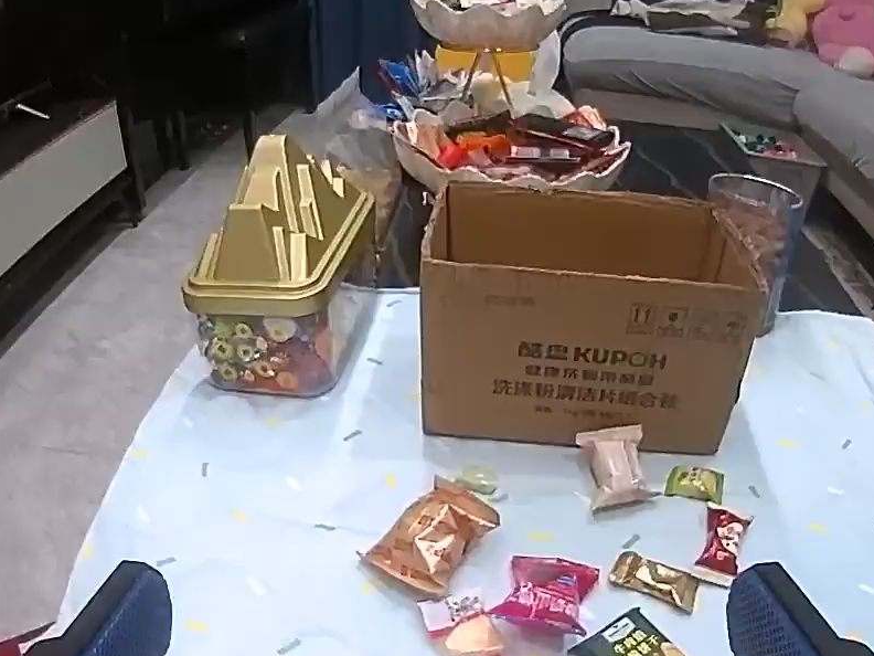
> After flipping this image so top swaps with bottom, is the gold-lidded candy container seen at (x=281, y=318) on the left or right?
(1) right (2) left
2
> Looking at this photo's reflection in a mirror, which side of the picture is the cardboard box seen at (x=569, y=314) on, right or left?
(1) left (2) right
1
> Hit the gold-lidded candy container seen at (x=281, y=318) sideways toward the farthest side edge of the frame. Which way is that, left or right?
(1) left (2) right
2
